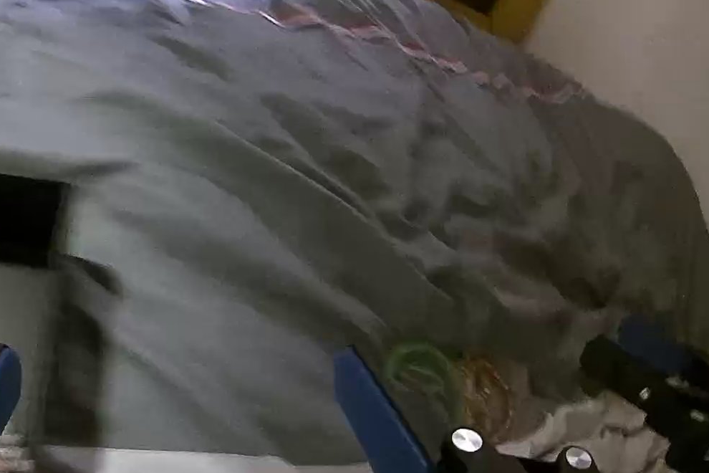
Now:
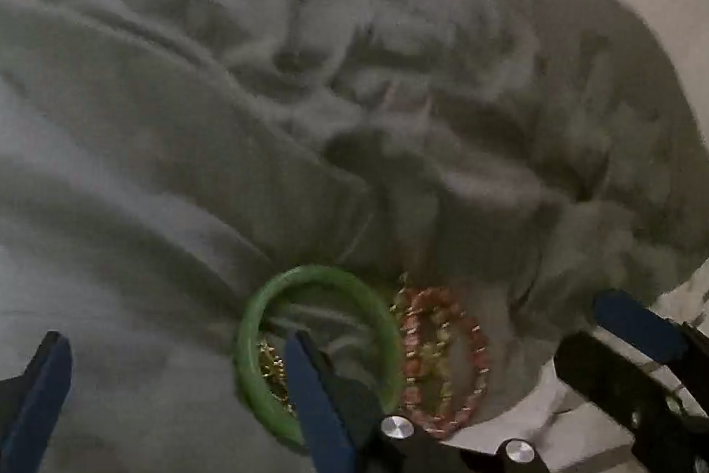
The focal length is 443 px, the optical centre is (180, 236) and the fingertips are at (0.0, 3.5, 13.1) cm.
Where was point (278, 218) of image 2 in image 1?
[402, 312]
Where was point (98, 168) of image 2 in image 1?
[310, 274]
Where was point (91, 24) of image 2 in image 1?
[297, 174]
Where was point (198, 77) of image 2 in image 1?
[363, 220]
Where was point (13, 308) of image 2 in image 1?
[268, 350]
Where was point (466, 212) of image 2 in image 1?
[508, 316]
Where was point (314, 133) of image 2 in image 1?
[426, 264]
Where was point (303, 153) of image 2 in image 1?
[419, 275]
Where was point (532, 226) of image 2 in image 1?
[551, 327]
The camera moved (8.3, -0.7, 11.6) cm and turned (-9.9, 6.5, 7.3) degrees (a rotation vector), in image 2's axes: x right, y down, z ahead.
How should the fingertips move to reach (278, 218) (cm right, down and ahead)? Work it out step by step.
Same point in image 1: (402, 312)
Lens distortion: too large to triangulate
Depth ≈ 17.3 cm
Right of the camera = (x - centre x) · depth / focal length = (278 - 180) · 17.3 / 443 = 3.8 cm
Down from the camera = (y - centre y) · depth / focal length = (218 - 236) · 17.3 / 443 = -0.7 cm
Offset = (right, down, depth) - fingertips = (3.8, -0.7, 17.3) - (0.0, 3.5, 13.1) = (3.8, -4.2, 4.2) cm
Between the fingers? no
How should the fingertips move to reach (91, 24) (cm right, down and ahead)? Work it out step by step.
Same point in image 1: (297, 174)
Lens distortion: too large to triangulate
Depth ≈ 17.8 cm
Right of the camera ≈ -4.0 cm
Down from the camera ≈ -9.4 cm
Offset = (right, down, depth) - fingertips = (-4.0, -9.4, 17.8) - (0.0, 3.5, 13.1) = (-4.0, -12.9, 4.7) cm
Between the fingers? no
